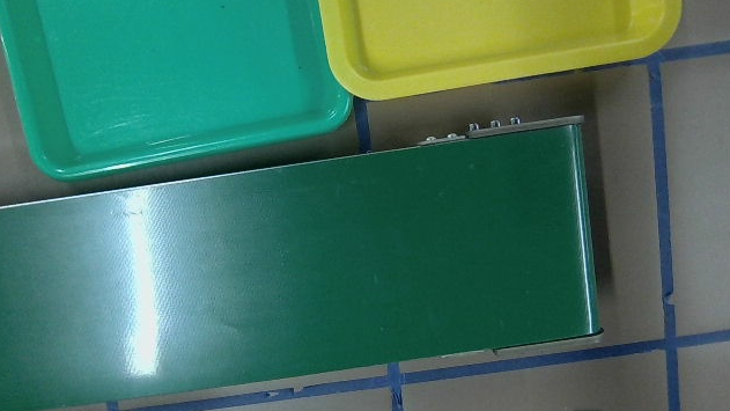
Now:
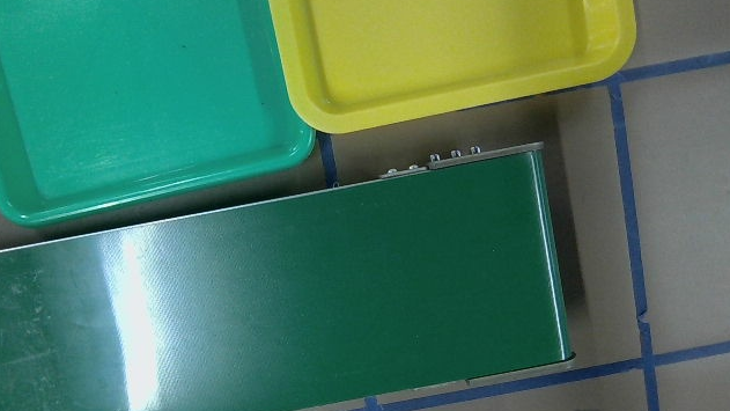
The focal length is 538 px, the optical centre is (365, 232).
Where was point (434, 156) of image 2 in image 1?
[473, 126]
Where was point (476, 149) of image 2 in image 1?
[515, 120]
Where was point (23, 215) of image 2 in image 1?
[58, 169]
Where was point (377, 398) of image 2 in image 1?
[400, 366]
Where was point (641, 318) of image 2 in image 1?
[666, 300]
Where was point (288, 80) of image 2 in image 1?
[328, 43]
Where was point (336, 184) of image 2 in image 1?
[368, 150]
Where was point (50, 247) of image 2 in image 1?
[87, 200]
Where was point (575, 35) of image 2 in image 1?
[618, 11]
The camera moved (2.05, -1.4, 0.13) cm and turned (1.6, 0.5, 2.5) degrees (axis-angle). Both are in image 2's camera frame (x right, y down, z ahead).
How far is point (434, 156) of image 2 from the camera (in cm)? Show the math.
In image 1: (473, 126)
Lens distortion: small
Without the rotation = (473, 126) rotated by (-1.6, -0.5, -2.5) degrees = (463, 137)
Parallax in x = 463 - 434 = 29 px
Pixels from centre = 463 - 365 = 98 px
Depth = (focal length * move right - pixels from centre * move ahead) / parallax = (538 * 2.05 - 98 * 0.13) / 29 = (1102.9 - 12.74) / 29 = 1090.16 / 29 = 37.6 cm
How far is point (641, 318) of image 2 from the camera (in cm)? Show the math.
In image 1: (666, 300)
Lens distortion: small
Without the rotation = (666, 300) rotated by (-1.6, -0.5, -2.5) degrees = (664, 302)
Parallax in x = 664 - 641 = 23 px
Pixels from centre = 664 - 365 = 299 px
Depth = (focal length * move right - pixels from centre * move ahead) / parallax = (538 * 2.05 - 299 * 0.13) / 23 = (1102.9 - 38.87) / 23 = 1064.03 / 23 = 46.3 cm
